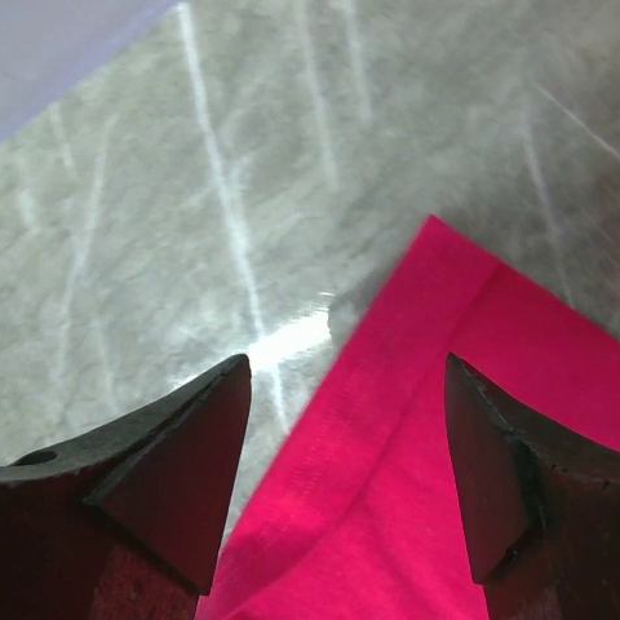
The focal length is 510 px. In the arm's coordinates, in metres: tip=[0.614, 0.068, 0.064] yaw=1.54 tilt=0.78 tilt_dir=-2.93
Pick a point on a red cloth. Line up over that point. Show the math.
Red cloth: pixel (348, 532)
Where the gripper would land: (375, 343)
Error right in the image ~ -0.011 m
Error up in the image ~ -0.077 m
Image right, in the arm's axes = (cos(yaw), sin(yaw)) = (cos(1.54), sin(1.54)) = (0.031, 1.000)
Image up, in the arm's axes = (-sin(yaw), cos(yaw)) = (-1.000, 0.031)
Move = error right * image right + error up * image up = -0.011 * (0.031, 1.000) + (-0.077) * (-1.000, 0.031) = (0.077, -0.013) m
New position = tip + move = (0.614, 0.068) + (0.077, -0.013) = (0.691, 0.055) m
Length of the move = sqrt(0.077**2 + (-0.013)**2) = 0.078 m
Lined up to begin with (within 0.02 m)? 0.078 >= 0.02, so no
